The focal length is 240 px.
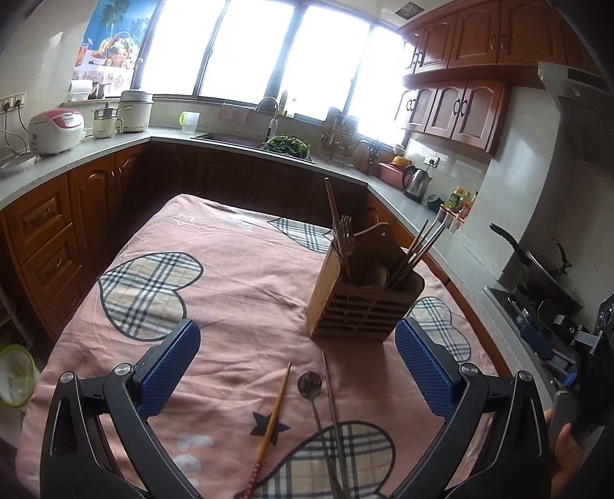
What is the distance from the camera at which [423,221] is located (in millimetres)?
1012

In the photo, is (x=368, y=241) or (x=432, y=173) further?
(x=432, y=173)

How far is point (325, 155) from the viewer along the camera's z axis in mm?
1667

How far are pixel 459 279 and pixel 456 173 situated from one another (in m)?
1.080

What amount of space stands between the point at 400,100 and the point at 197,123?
1633 millimetres

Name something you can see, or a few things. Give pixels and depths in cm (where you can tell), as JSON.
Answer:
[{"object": "wooden chopstick", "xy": [270, 424], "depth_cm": 21.1}, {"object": "sink", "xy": [230, 138]}, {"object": "slatted wooden utensil holder", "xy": [360, 303], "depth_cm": 31.7}, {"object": "pan", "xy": [545, 268]}, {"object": "dish rack", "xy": [342, 138], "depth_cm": 158.3}, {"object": "kettle", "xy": [416, 182], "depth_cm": 140.7}]

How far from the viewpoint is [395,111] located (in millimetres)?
1609

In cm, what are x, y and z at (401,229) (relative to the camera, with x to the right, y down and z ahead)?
(46.4, -9.7, 96.7)

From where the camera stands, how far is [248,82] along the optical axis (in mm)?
1631

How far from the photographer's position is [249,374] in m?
0.263

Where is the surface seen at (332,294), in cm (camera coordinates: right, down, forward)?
(4.7, 5.5, 30.2)

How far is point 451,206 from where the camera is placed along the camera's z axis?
1.208 metres

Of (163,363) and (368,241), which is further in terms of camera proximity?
(368,241)

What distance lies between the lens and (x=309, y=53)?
1513mm

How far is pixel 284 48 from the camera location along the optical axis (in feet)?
4.804

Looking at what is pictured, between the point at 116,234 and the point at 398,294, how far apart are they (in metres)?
1.422

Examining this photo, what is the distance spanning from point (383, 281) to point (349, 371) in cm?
13.9

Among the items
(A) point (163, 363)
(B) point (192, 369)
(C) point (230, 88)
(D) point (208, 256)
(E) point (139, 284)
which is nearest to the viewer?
(A) point (163, 363)
